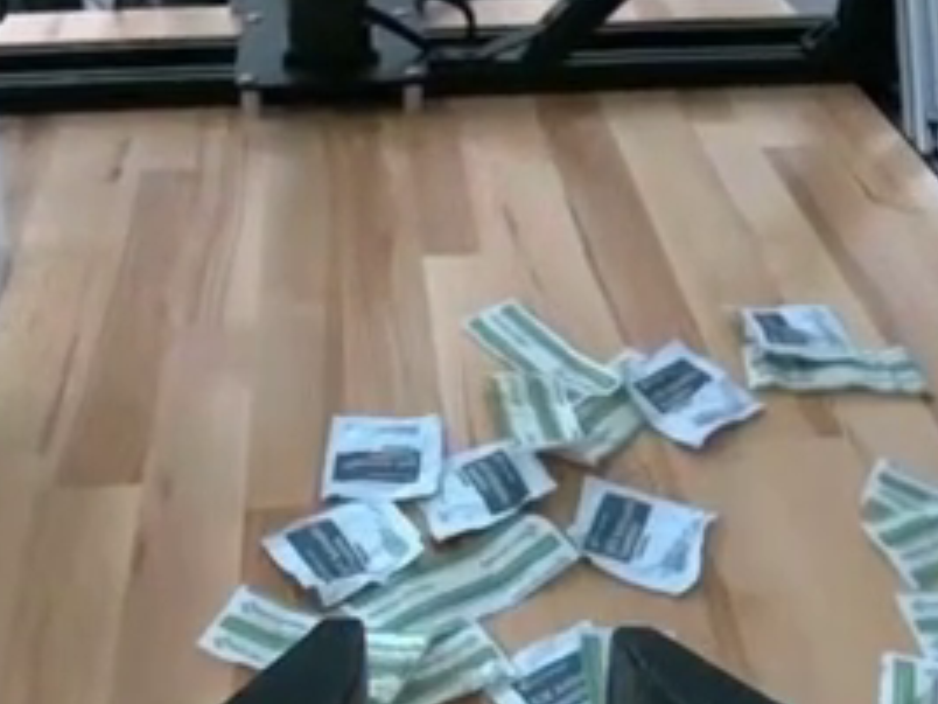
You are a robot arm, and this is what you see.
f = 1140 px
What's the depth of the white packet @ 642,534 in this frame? around 452 mm
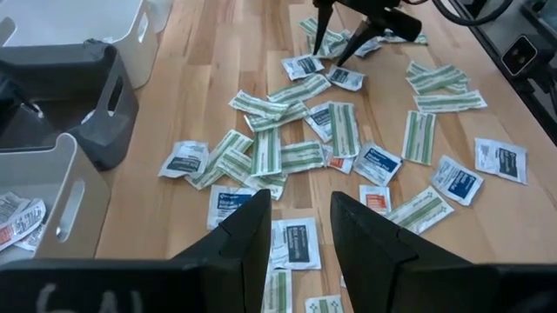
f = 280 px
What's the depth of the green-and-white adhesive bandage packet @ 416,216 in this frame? around 297 mm
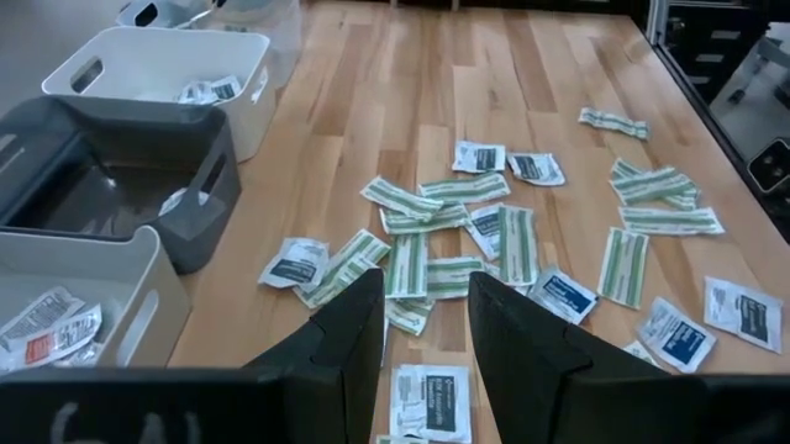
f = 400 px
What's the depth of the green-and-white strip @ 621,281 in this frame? around 347 mm
